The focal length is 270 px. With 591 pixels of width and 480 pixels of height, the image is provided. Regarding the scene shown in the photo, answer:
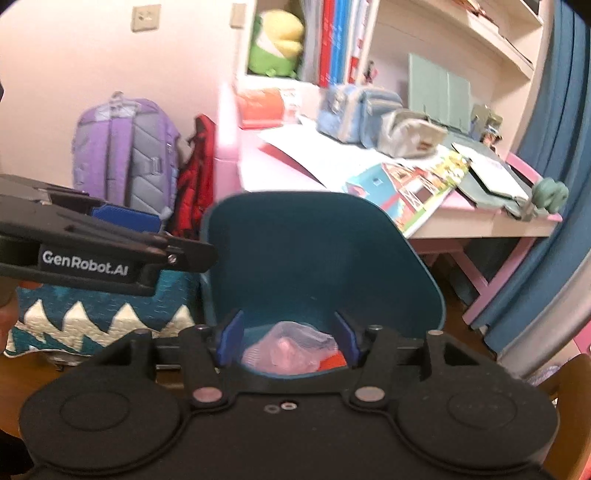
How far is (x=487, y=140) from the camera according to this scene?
856 millimetres

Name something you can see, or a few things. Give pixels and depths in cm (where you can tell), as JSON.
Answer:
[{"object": "purple backpack", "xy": [122, 148], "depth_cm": 61.3}, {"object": "orange net", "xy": [334, 362]}, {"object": "dark teal bin", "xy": [317, 258], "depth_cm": 40.4}, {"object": "teal quilt", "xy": [103, 318], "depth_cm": 52.5}, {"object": "pink net", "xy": [288, 350]}]

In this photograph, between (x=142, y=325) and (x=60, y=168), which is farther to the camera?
(x=60, y=168)

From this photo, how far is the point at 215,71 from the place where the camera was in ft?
2.212

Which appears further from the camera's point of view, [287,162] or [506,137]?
[506,137]

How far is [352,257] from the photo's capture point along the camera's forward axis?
38.7cm

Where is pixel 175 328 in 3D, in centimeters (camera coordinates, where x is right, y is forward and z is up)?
(-26.7, 59.2, -18.8)

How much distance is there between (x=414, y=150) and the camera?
0.445 metres

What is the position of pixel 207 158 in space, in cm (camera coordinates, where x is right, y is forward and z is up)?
(-18.9, 59.1, 20.8)

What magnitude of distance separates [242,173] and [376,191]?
188 mm

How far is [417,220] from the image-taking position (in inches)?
14.16

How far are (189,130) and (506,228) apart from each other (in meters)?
0.959

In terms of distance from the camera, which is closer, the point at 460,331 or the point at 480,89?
the point at 480,89

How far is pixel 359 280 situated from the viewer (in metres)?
0.390

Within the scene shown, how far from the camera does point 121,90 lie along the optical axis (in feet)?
2.043

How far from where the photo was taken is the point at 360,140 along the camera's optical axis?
0.440 metres

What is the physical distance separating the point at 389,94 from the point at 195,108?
1.912 feet

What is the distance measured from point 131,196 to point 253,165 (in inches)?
18.76
